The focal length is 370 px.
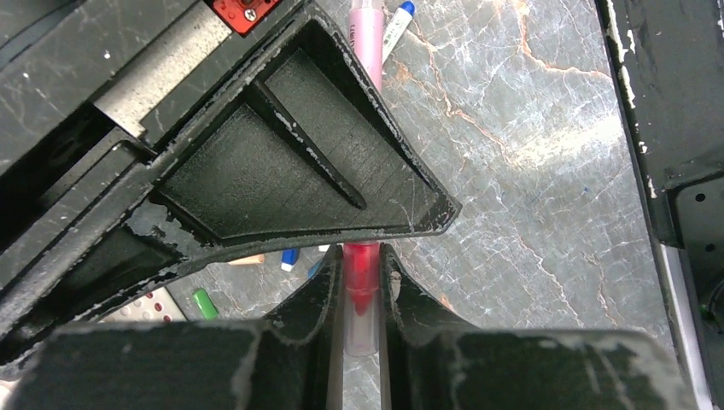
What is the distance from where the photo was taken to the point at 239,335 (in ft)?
0.111

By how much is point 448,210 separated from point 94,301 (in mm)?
104

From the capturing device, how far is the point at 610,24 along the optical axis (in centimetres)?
24.7

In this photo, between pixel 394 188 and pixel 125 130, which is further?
pixel 394 188

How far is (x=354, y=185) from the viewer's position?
0.113 m

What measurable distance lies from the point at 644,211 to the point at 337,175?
0.899 feet

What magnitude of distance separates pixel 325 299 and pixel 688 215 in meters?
0.300

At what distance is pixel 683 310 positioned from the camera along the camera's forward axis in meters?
0.289

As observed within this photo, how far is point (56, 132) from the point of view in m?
0.065

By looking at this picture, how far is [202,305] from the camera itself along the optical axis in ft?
1.159

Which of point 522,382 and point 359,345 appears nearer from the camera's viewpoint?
point 522,382

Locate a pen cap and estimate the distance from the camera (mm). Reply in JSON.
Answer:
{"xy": [362, 295], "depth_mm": 126}

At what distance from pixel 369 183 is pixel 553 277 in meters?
0.246

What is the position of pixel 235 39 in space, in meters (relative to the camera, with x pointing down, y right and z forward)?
(-0.034, -0.027, 0.074)

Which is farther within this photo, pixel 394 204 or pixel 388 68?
pixel 388 68

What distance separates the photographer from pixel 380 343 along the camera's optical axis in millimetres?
113

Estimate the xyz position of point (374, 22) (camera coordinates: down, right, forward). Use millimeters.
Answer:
(-56, 2, 112)

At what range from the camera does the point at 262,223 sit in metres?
0.102
